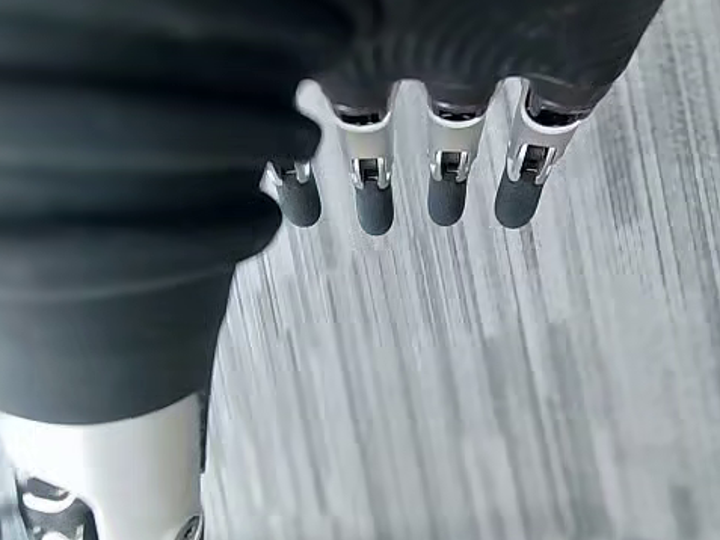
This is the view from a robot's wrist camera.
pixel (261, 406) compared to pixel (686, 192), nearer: pixel (686, 192)
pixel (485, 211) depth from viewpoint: 66.1 cm
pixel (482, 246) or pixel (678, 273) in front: pixel (678, 273)
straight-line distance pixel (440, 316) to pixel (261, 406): 47.9 cm
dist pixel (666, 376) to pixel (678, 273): 11.5 cm
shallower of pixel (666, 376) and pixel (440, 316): pixel (666, 376)
